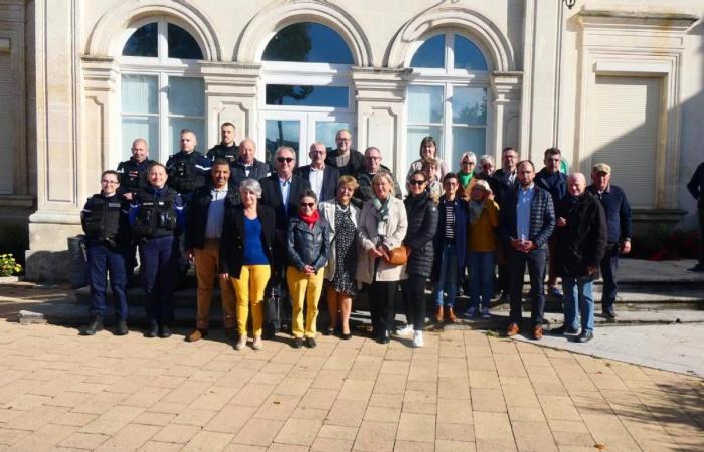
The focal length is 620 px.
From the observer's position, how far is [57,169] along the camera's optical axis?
9.96m

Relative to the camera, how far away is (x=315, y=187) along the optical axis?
22.9ft

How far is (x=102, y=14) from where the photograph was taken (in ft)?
32.6

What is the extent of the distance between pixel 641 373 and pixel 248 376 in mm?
3625

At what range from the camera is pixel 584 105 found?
10.7 metres

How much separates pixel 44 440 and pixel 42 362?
1891mm

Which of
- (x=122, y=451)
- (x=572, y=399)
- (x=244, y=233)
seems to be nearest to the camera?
(x=122, y=451)

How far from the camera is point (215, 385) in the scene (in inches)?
207

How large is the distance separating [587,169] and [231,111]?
20.4 ft

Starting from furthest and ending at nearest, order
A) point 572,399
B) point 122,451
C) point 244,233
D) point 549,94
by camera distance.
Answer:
point 549,94, point 244,233, point 572,399, point 122,451

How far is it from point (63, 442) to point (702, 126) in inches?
437

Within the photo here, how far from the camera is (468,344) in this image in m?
6.62

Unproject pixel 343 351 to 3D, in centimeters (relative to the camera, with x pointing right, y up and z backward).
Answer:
(-9, -128, -631)

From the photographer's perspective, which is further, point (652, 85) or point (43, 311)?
point (652, 85)

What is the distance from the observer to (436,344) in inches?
261

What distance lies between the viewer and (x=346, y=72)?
10.2 metres

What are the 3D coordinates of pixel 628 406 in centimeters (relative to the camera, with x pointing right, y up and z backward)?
(220, -144, -492)

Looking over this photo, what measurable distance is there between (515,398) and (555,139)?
6009mm

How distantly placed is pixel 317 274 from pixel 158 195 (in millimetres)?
1936

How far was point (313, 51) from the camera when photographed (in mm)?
10289

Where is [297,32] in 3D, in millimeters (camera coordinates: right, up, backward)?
(-908, 3209, -10234)

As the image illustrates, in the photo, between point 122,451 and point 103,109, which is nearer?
point 122,451

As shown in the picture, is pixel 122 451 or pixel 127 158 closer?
pixel 122 451
